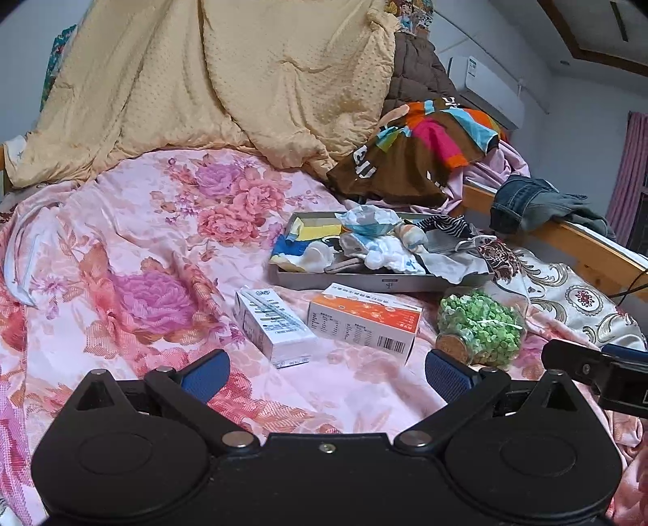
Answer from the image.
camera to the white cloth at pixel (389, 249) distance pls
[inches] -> 17.5
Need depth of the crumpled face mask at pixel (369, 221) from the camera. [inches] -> 18.2
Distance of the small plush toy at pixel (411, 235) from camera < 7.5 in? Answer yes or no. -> no
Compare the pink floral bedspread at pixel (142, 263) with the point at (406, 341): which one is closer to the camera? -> point at (406, 341)
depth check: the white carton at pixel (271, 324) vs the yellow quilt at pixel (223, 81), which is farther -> yellow quilt
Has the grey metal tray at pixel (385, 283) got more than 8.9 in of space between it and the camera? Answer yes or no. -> yes
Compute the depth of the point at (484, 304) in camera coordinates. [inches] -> 15.7
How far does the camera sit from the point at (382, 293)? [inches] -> 18.3
